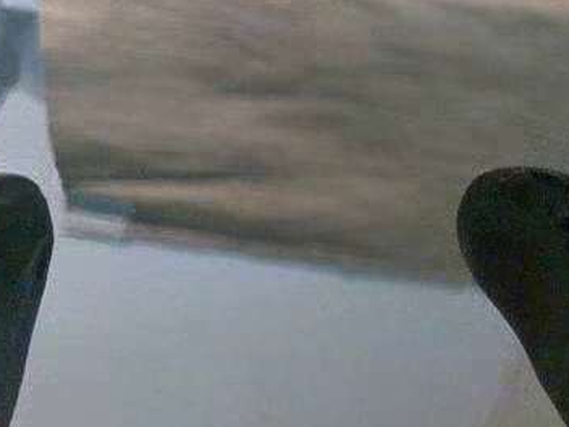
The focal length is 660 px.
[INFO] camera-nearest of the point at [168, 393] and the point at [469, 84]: the point at [469, 84]
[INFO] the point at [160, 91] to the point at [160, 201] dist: 3.0 inches
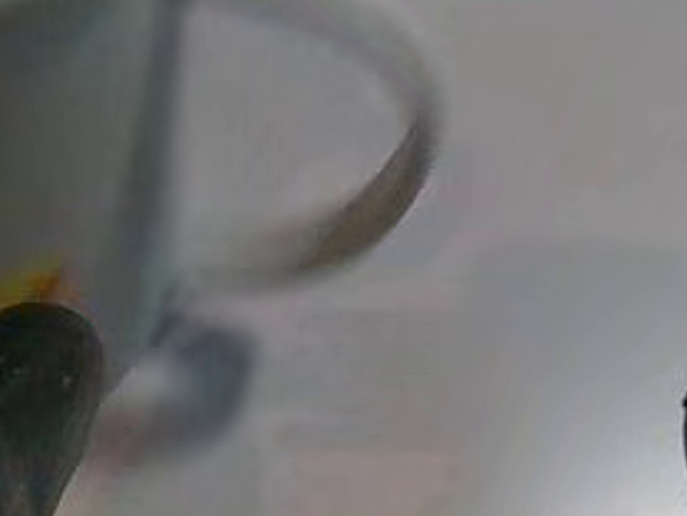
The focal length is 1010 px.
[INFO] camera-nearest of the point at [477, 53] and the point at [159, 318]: the point at [159, 318]
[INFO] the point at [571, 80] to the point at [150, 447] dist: 4.4 inches
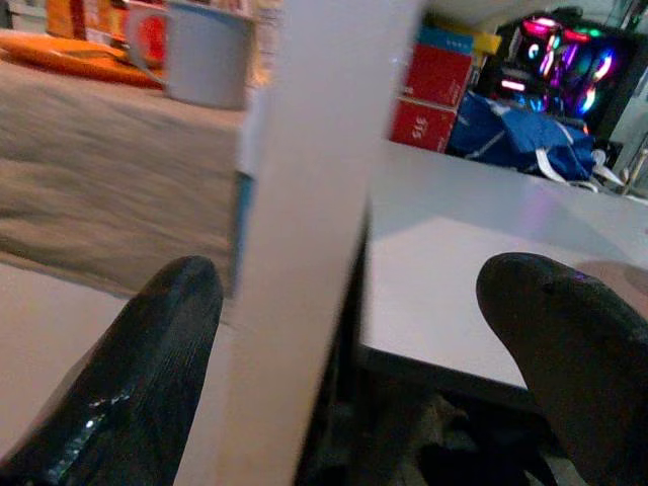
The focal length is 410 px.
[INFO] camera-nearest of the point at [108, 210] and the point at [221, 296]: the point at [221, 296]
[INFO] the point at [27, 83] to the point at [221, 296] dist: 13.8 inches
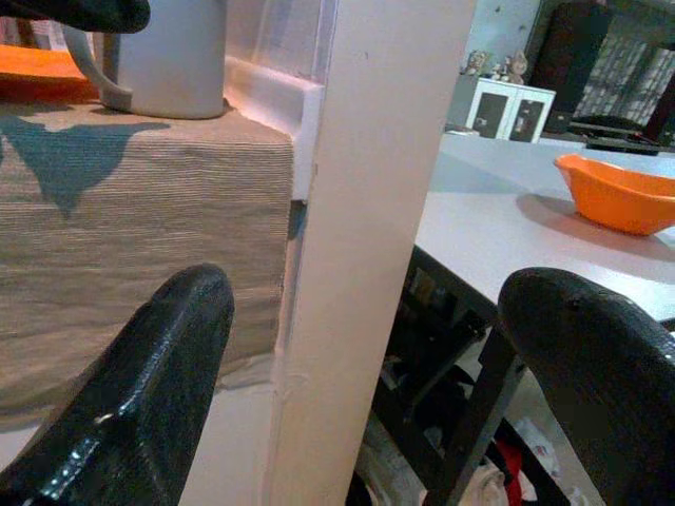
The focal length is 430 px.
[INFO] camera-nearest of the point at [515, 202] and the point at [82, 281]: the point at [82, 281]
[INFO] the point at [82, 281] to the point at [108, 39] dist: 5.2 inches
